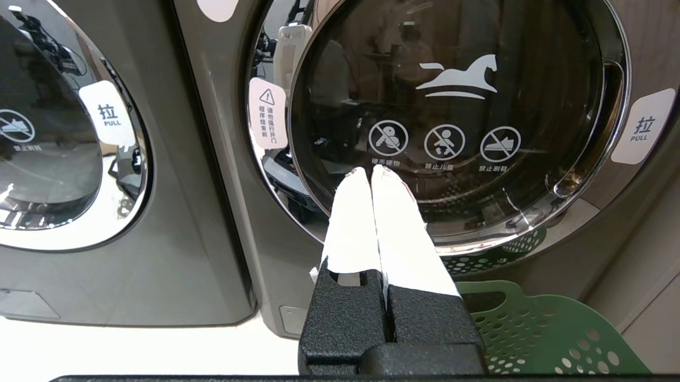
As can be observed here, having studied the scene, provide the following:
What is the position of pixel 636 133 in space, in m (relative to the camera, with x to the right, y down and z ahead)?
(0.376, -0.074, 0.444)

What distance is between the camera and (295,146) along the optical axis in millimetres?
488

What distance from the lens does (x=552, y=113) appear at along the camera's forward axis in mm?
456

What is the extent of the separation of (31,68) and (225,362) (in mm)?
683

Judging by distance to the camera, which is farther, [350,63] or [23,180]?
[23,180]

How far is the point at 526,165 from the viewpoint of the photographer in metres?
0.500

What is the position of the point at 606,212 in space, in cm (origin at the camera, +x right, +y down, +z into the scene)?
(39.8, 3.1, 52.4)

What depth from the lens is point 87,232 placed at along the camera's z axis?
647mm

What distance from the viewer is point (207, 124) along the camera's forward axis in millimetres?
565

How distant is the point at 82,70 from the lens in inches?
18.56

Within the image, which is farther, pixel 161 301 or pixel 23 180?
pixel 161 301

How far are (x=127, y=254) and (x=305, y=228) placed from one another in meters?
0.396

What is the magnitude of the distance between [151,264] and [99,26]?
18.35 inches

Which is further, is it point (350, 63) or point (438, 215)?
point (438, 215)

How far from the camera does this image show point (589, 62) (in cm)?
41.4

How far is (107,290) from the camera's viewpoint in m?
0.782

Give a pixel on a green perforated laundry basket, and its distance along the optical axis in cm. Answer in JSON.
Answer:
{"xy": [542, 328], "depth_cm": 63.1}

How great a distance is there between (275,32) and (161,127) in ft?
0.829
